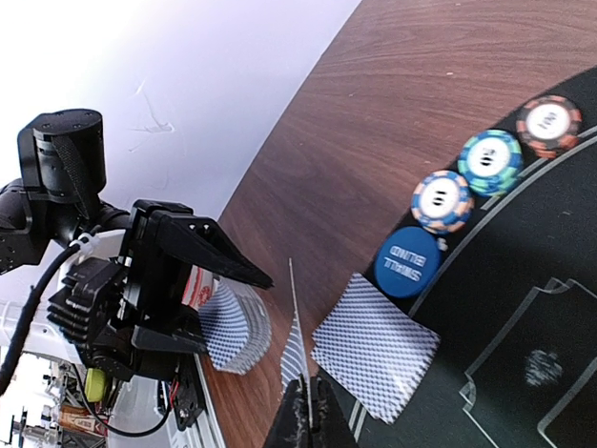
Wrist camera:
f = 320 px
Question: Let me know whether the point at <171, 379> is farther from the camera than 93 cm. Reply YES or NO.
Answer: NO.

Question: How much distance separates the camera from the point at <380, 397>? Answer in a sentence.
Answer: The depth of the point at <380, 397> is 17.3 cm.

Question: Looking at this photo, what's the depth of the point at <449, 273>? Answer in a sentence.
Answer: The camera sees the point at <449, 273> at a depth of 17.7 cm.

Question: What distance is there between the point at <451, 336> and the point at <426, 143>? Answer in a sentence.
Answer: The distance separating the point at <451, 336> and the point at <426, 143> is roughly 14.5 cm.

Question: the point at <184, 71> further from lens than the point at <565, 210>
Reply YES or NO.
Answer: YES.

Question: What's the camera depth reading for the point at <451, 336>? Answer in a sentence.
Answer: The depth of the point at <451, 336> is 16.0 cm.

